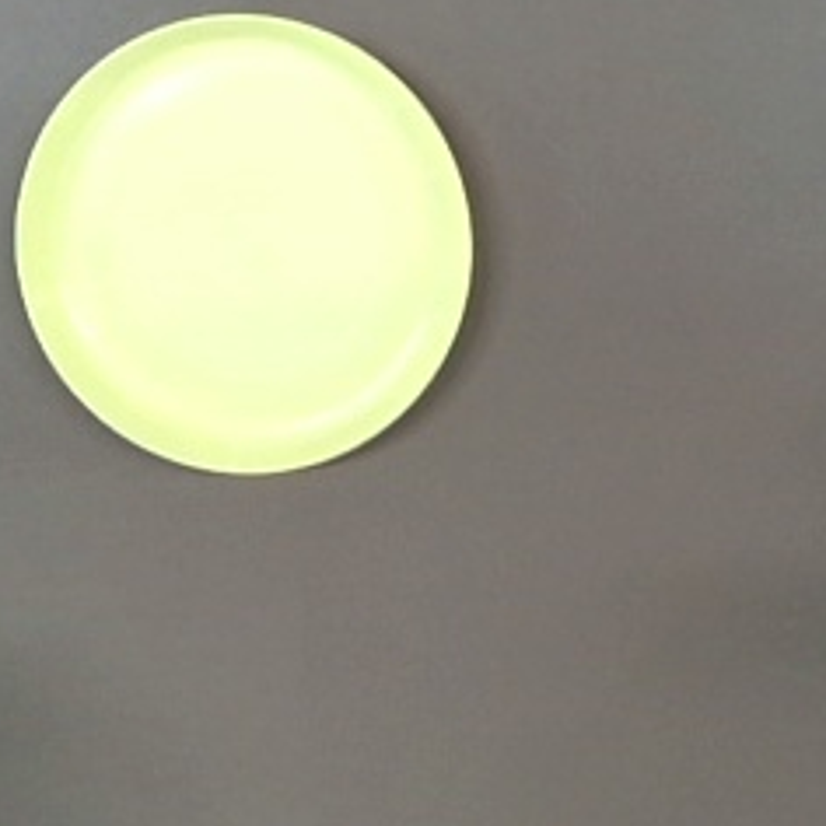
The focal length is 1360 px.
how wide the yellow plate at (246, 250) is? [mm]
~187 millimetres.

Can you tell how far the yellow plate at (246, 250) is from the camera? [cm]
~56.2 centimetres.

